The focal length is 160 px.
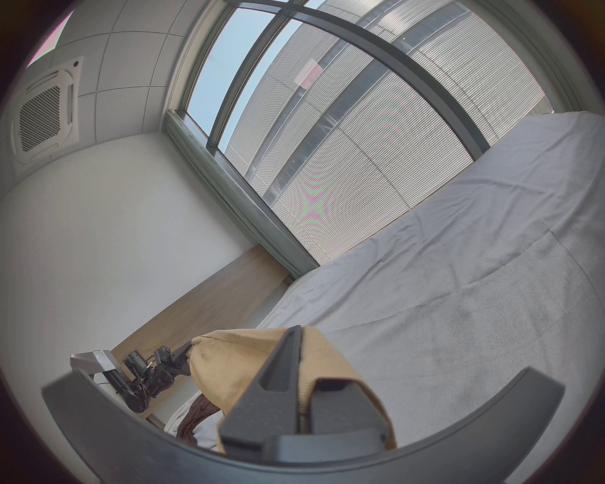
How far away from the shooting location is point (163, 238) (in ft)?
3.377

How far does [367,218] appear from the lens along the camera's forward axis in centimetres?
104.1

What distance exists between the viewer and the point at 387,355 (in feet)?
0.781

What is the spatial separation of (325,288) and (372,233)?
21.44 inches

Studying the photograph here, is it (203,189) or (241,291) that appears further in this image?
(203,189)

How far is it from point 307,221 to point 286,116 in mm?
821

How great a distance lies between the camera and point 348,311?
0.463 meters

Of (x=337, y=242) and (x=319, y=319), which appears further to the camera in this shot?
(x=337, y=242)

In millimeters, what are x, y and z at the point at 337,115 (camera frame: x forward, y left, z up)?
(863, -221, 800)

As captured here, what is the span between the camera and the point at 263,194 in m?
1.420

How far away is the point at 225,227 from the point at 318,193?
2.996 feet

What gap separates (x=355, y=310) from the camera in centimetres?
44.1

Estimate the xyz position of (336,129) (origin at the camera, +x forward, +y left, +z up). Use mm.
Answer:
(907, -217, 715)

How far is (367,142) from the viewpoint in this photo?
85.2 cm

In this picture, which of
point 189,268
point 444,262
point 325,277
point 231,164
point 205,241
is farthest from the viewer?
point 231,164

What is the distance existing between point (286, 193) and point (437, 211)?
1.048 m

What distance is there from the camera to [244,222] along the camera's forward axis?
1.401 m

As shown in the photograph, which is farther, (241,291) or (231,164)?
(231,164)

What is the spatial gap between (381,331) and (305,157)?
3.706 feet

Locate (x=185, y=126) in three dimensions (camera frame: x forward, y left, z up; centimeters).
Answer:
(131.3, 127.9, 127.1)

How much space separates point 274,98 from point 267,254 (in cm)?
130.0

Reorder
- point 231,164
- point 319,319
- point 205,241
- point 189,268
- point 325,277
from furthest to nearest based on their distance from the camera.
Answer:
1. point 231,164
2. point 205,241
3. point 189,268
4. point 325,277
5. point 319,319

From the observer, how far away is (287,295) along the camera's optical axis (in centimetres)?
118.2
